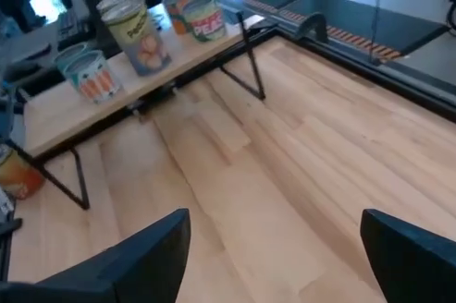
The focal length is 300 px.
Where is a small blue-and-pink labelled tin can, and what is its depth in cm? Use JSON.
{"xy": [89, 74], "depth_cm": 45.6}
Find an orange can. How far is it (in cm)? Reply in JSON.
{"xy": [6, 169], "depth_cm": 57.1}
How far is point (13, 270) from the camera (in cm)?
50.3
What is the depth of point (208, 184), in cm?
50.9
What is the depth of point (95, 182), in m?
0.597
